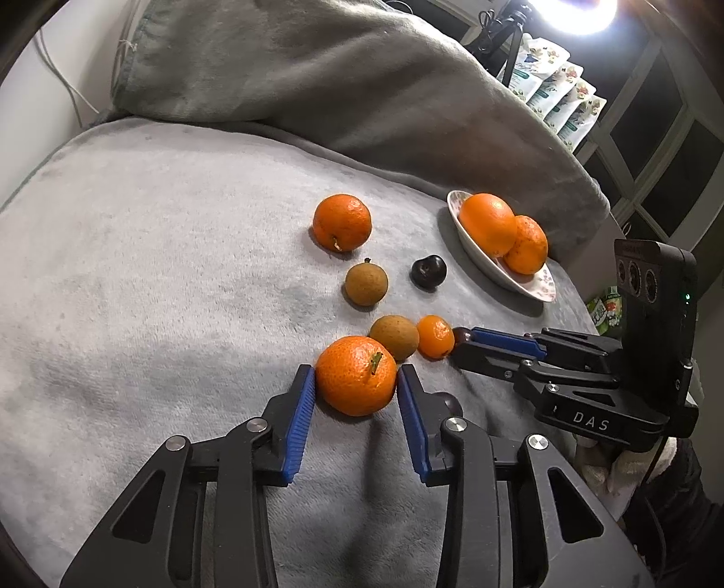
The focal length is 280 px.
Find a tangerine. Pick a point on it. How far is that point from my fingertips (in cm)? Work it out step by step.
Where the fingertips would meet: pixel (356, 372), depth ≈ 13.1 cm
Tangerine: pixel (355, 376), depth ≈ 10.7 cm
Ahead = object depth − fingertip depth = 10.7 − 13.1 = -2.4 cm
Right of the fingertips ≈ 0.0 cm
Down from the fingertips ≈ -0.5 cm
Straight-line distance = √(ahead² + right² + down²) = √((-2.4)² + 0.0² + (-0.5)²) = 2.5 cm
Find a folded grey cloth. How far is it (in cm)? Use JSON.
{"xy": [316, 68], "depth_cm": 20.6}
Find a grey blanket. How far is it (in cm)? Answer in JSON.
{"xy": [135, 271], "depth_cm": 11.6}
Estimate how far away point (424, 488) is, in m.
0.11
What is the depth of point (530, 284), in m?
0.30
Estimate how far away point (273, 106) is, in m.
0.24
